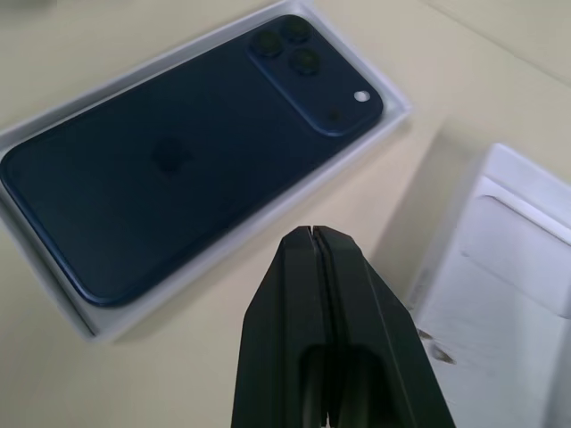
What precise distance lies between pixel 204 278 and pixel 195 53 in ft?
0.406

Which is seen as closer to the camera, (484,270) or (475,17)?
(484,270)

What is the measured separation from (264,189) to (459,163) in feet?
0.359

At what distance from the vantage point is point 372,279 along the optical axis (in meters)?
0.073

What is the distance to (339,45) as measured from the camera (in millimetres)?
207

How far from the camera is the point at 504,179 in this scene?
17.8cm

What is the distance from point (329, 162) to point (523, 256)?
10.9 cm

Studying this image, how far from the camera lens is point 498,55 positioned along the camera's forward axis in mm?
225

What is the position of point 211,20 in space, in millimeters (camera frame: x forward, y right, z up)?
(201, -40, 112)

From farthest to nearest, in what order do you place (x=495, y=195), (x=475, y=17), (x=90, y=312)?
(x=475, y=17) → (x=495, y=195) → (x=90, y=312)

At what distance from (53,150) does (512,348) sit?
0.228 m

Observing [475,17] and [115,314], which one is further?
[475,17]

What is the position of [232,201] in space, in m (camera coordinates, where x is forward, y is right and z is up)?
(0.162, -0.022, 0.005)

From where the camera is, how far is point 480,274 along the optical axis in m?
0.171

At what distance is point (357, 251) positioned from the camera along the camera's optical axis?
0.078 metres

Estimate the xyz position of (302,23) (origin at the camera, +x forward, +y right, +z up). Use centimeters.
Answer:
(20.5, 1.3, 11.1)

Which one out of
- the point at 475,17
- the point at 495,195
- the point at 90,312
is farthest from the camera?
the point at 475,17

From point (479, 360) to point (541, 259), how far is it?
6.4 centimetres

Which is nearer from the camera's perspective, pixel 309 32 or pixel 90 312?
pixel 90 312

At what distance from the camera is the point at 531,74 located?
0.224m

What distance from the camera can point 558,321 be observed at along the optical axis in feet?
0.532

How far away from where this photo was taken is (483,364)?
0.157 m

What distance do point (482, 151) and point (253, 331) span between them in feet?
0.561
